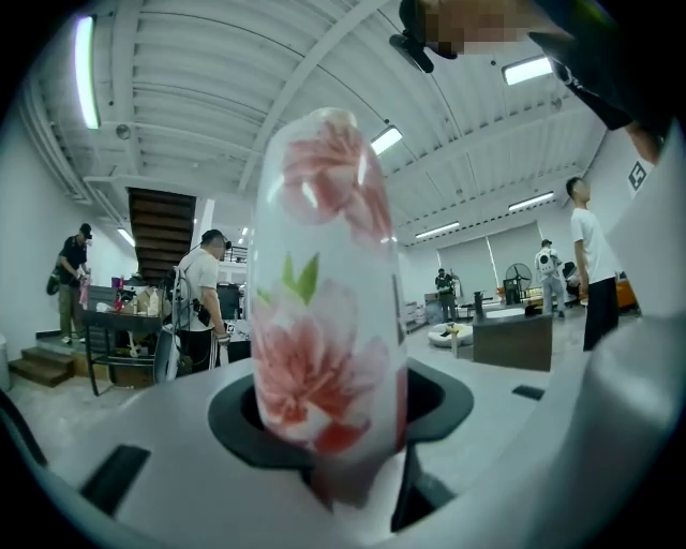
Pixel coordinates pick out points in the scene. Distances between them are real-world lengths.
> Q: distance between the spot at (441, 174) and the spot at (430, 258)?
11.5 feet
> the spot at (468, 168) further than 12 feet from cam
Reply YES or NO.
NO
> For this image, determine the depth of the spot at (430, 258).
17.4 feet
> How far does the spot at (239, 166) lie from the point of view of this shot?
6.1 feet
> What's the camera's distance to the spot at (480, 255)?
13.9 feet
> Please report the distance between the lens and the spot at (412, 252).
18.4 feet
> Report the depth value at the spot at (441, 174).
7.6 feet
